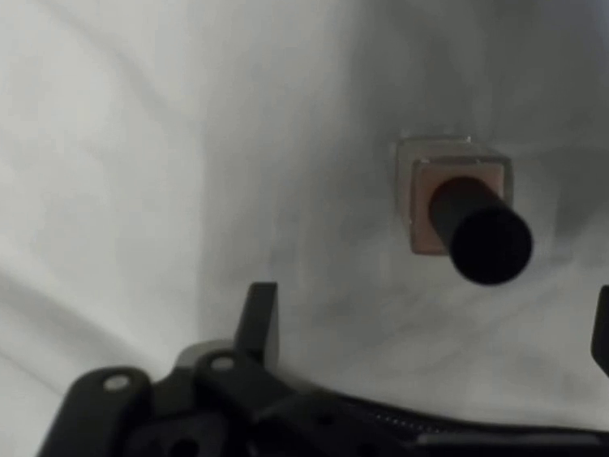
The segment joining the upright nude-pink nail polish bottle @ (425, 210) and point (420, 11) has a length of 6.8 cm.
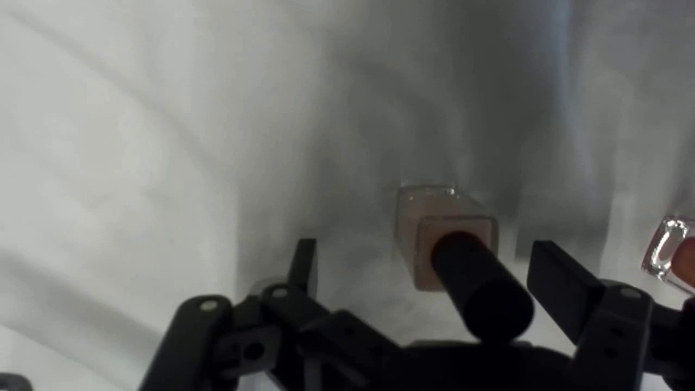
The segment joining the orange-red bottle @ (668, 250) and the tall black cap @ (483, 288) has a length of 12.8 cm.
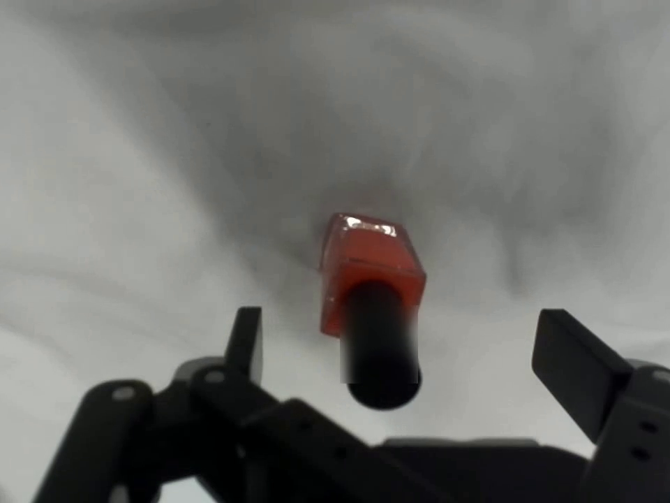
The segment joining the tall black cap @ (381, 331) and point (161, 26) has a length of 11.7 cm.
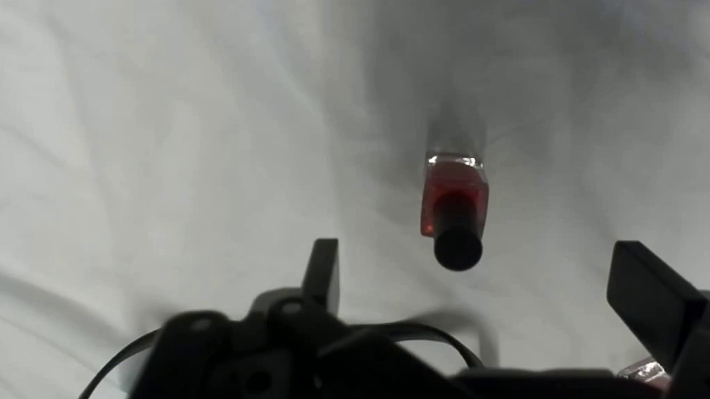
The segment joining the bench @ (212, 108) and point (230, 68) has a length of 2.3 cm.
